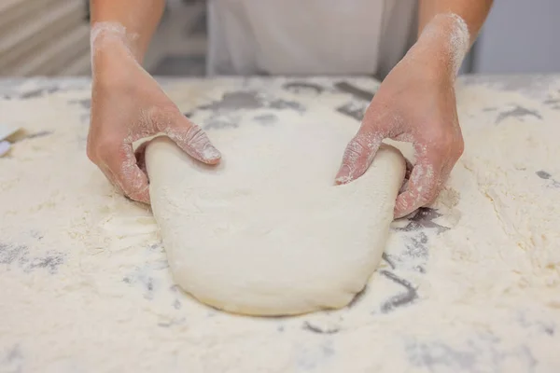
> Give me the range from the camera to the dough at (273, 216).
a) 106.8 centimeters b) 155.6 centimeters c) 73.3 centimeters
c)
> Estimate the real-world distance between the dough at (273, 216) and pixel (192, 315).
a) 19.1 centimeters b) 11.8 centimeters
b)
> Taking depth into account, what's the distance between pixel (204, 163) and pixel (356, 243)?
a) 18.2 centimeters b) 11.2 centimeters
a)
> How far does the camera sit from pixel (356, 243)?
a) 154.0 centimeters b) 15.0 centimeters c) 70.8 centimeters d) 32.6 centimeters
c)
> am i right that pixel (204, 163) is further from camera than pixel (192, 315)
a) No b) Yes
b)
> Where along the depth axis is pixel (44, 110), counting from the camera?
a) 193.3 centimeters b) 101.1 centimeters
b)
